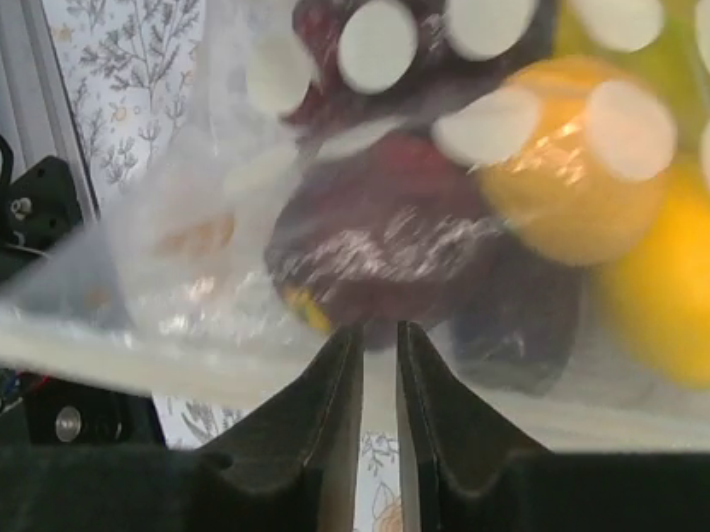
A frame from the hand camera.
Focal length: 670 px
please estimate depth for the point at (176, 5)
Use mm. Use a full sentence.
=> The distance from the camera to the point at (176, 5) is 428 millimetres.
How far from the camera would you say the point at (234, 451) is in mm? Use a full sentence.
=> The z-distance from the camera to the point at (234, 451) is 80 millimetres.
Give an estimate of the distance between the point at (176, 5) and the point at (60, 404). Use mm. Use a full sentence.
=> As the crow flies, the point at (176, 5) to the point at (60, 404) is 256 millimetres.
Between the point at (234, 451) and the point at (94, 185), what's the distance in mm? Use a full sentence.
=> The distance separating the point at (234, 451) and the point at (94, 185) is roughly 388 millimetres.
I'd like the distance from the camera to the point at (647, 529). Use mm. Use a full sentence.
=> The point at (647, 529) lies at roughly 31 millimetres from the camera.
